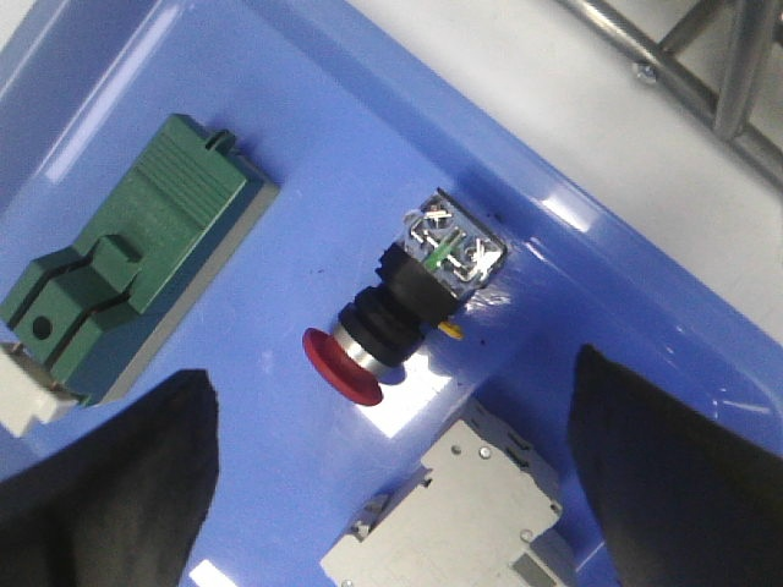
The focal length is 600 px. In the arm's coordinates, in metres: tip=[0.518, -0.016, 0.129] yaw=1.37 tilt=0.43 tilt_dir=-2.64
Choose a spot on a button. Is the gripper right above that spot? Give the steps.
Button: at (397, 313)
Going straight down, the gripper lands at: (470, 350)
Error right in the picture ≈ -0.021 m
Error up in the picture ≈ 0.015 m
Picture right, in the arm's axes = (cos(yaw), sin(yaw)) = (cos(1.37), sin(1.37)) = (0.199, 0.980)
Picture up, in the arm's axes = (-sin(yaw), cos(yaw)) = (-0.980, 0.199)
Move = error right · picture right + error up · picture up = -0.021 · (0.199, 0.980) + 0.015 · (-0.980, 0.199) = (-0.019, -0.018) m
Goal = tip + move = (0.518, -0.016) + (-0.019, -0.018) = (0.499, -0.034) m
Distance to move = √((-0.019)² + (-0.018)²) = 0.026 m
Lined up (within 0.02 m)? 0.026 ≥ 0.02, so no
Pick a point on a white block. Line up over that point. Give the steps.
White block: at (460, 520)
Going straight down, the gripper lands at: (470, 350)
Error right in the picture ≈ 0.004 m
Error up in the picture ≈ -0.048 m
Picture right, in the arm's axes = (cos(yaw), sin(yaw)) = (cos(1.37), sin(1.37)) = (0.199, 0.980)
Picture up, in the arm's axes = (-sin(yaw), cos(yaw)) = (-0.980, 0.199)
Move = error right · picture right + error up · picture up = 0.004 · (0.199, 0.980) + (-0.048) · (-0.980, 0.199) = (0.048, -0.006) m
Goal = tip + move = (0.518, -0.016) + (0.048, -0.006) = (0.566, -0.022) m
Distance to move = √(0.048² + (-0.006)²) = 0.048 m
Already lined up (within 0.02 m)? 0.048 ≥ 0.02, so no
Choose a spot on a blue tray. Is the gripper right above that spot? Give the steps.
Blue tray: at (318, 159)
Going straight down, the gripper lands at: (470, 350)
Error right in the picture ≈ -0.062 m
Error up in the picture ≈ 0.070 m
Picture right, in the arm's axes = (cos(yaw), sin(yaw)) = (cos(1.37), sin(1.37)) = (0.199, 0.980)
Picture up, in the arm's axes = (-sin(yaw), cos(yaw)) = (-0.980, 0.199)
Move = error right · picture right + error up · picture up = -0.062 · (0.199, 0.980) + 0.070 · (-0.980, 0.199) = (-0.081, -0.047) m
Goal = tip + move = (0.518, -0.016) + (-0.081, -0.047) = (0.437, -0.063) m
Distance to move = √((-0.081)² + (-0.047)²) = 0.094 m
Lined up (within 0.02 m)? 0.094 ≥ 0.02, so no
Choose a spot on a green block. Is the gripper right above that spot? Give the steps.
Green block: at (122, 287)
Going straight down, the gripper lands at: (470, 350)
Error right in the picture ≈ -0.122 m
Error up in the picture ≈ 0.019 m
Picture right, in the arm's axes = (cos(yaw), sin(yaw)) = (cos(1.37), sin(1.37)) = (0.199, 0.980)
Picture up, in the arm's axes = (-sin(yaw), cos(yaw)) = (-0.980, 0.199)
Move = error right · picture right + error up · picture up = -0.122 · (0.199, 0.980) + 0.019 · (-0.980, 0.199) = (-0.043, -0.116) m
Goal = tip + move = (0.518, -0.016) + (-0.043, -0.116) = (0.475, -0.132) m
Distance to move = √((-0.043)² + (-0.116)²) = 0.124 m
Lined up (within 0.02 m)? 0.124 ≥ 0.02, so no
